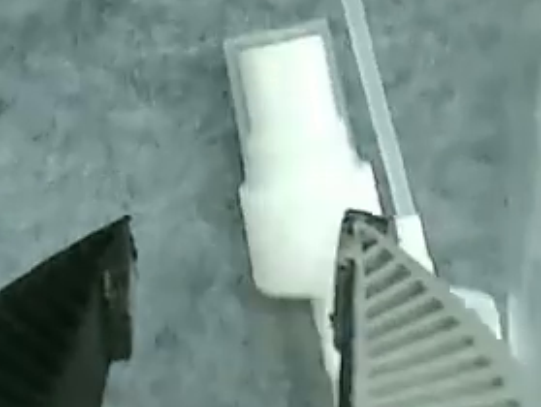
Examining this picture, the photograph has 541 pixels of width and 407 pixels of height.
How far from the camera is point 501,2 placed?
0.498ft

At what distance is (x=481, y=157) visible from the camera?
15.8cm

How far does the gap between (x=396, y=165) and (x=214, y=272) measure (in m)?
0.037

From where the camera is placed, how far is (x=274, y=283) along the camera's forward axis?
6.13 inches

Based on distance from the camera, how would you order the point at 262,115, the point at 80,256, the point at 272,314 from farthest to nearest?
the point at 272,314 > the point at 262,115 > the point at 80,256

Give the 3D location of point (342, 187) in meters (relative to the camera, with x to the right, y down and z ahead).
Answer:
(0.011, -0.003, 0.145)

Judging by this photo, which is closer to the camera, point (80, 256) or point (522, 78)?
point (80, 256)

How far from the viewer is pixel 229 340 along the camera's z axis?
163 millimetres

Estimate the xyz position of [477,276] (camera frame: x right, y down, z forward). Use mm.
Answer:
(36, 12, 163)

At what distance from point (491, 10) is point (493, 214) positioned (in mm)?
35

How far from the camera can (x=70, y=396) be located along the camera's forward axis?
0.105m

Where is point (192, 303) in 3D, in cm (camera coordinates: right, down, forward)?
(-1.4, 1.8, 16.1)

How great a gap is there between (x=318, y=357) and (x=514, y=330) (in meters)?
0.035

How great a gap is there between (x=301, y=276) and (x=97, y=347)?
4.6 centimetres

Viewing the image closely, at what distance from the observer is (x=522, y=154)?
6.23 inches

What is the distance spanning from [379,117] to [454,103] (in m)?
0.013

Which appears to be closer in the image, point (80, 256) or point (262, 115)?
point (80, 256)

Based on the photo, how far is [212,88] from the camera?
0.499ft

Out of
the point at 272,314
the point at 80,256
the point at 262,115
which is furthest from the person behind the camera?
the point at 272,314

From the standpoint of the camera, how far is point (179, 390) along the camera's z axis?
16.5 cm

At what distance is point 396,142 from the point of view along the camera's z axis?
156 mm
